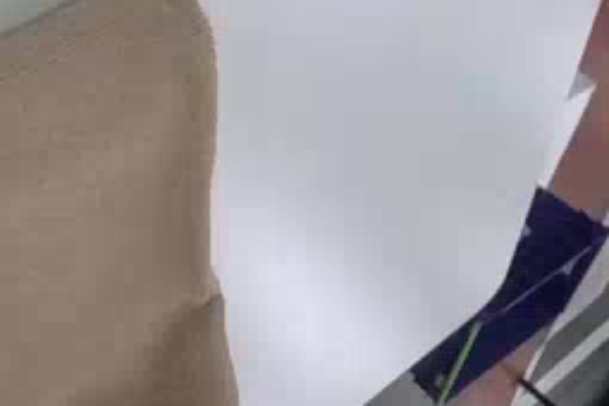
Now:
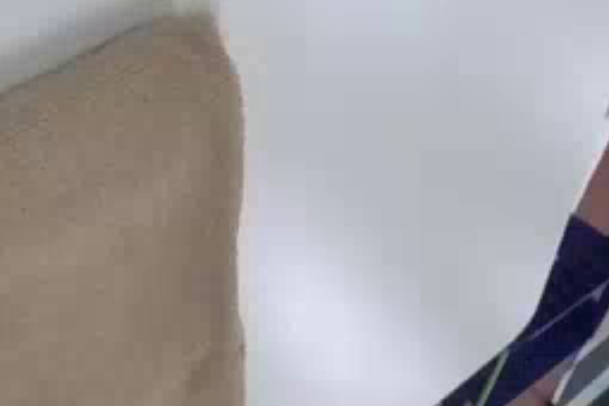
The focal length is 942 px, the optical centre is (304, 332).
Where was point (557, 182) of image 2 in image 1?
[524, 150]
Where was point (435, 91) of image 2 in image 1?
[403, 55]
